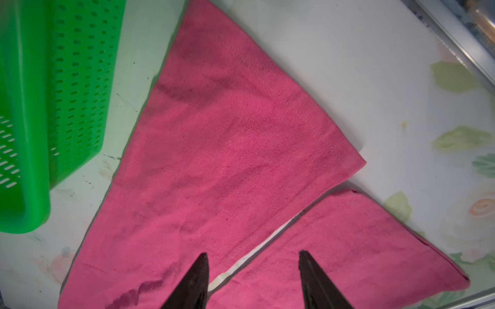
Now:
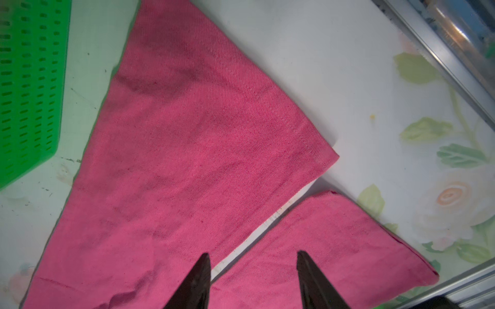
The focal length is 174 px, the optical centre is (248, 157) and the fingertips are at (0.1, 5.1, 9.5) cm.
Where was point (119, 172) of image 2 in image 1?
[153, 171]
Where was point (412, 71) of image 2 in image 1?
[450, 79]
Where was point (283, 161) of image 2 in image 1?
[308, 164]
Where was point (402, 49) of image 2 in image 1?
[440, 57]
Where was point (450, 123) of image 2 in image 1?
[489, 132]
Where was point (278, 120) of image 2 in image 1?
[305, 125]
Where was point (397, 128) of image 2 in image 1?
[430, 136]
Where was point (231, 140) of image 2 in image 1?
[258, 144]
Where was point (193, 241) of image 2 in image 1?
[217, 237]
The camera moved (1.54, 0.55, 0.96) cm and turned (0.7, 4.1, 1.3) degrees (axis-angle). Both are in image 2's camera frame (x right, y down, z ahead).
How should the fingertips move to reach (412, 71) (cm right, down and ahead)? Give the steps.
Same point in image 1: (450, 79)
Lens distortion: small
Without the rotation = (450, 79) rotated by (-0.7, -4.1, -1.3) degrees = (420, 83)
Parallax in y = 83 - 71 = 12 px
Pixels from centre = 83 - 157 = -74 px
Depth = (focal length · move down - pixels from centre · move ahead) / parallax = (174 · 0.55 - (-74) · 0.96) / 12 = (95.7 - (-71.04)) / 12 = 166.74 / 12 = 13.9 cm
Right of the camera ≈ 13.2 cm
Down from the camera ≈ -6.5 cm
From the fingertips = (right, down, depth) - fingertips = (13.2, -6.5, 13.9) - (0.1, 5.1, 9.5) = (13.1, -11.6, 4.4) cm
Would closing now pinch that exact spot? no
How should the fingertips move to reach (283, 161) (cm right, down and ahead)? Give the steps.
Same point in image 1: (308, 164)
Lens distortion: small, but non-square pixels can throw off triangulation
Depth by eye ≈ 18.7 cm
Right of the camera = (x - centre x) · depth / focal length = (283 - 248) · 18.7 / 174 = 3.8 cm
Down from the camera = (y - centre y) · depth / focal length = (161 - 157) · 18.7 / 174 = 0.4 cm
From the fingertips = (right, down, depth) - fingertips = (3.8, 0.4, 18.7) - (0.1, 5.1, 9.5) = (3.7, -4.7, 9.2) cm
Would closing now pinch that exact spot? no
